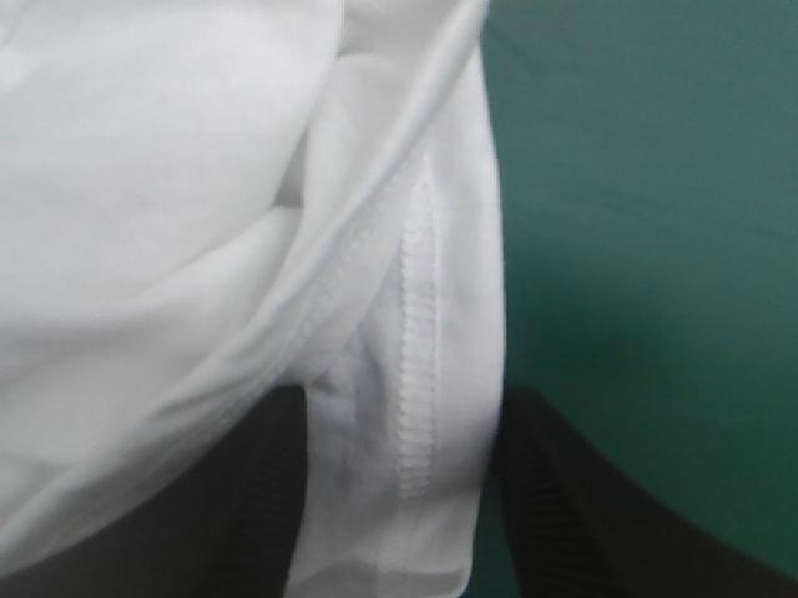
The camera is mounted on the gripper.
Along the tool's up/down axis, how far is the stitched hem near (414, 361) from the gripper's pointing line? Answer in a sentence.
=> I'd say 2cm up.
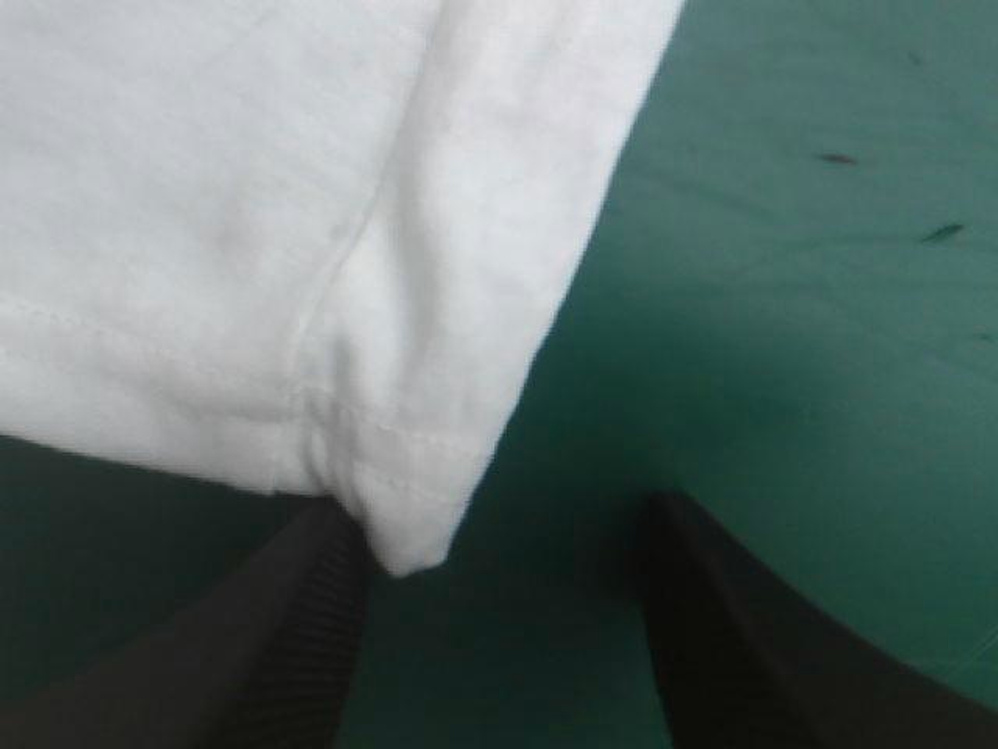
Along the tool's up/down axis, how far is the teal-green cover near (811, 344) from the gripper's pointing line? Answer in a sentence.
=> I'd say 3cm up.
